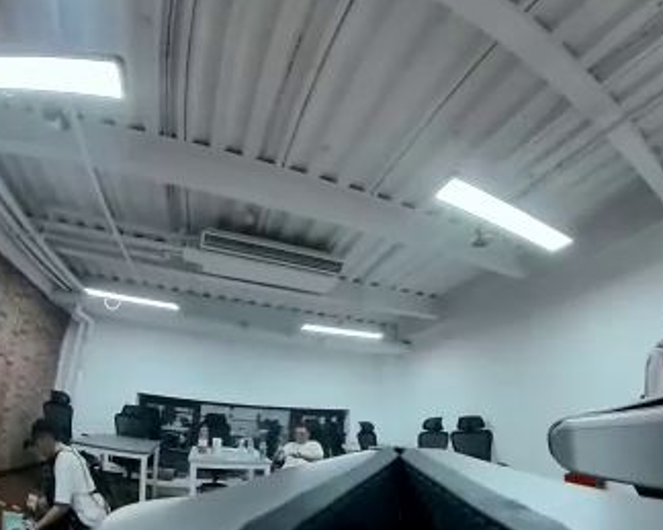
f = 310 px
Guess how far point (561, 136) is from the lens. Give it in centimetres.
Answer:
Somewhere near 176 centimetres.
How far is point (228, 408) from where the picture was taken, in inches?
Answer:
The camera is 189 inches from point (228, 408).
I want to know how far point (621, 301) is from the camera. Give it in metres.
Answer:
2.00 metres from the camera.
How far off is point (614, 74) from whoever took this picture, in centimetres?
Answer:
121 centimetres from the camera.
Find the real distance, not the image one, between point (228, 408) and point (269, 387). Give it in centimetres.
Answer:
Roughly 76 centimetres.
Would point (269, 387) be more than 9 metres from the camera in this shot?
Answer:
No.
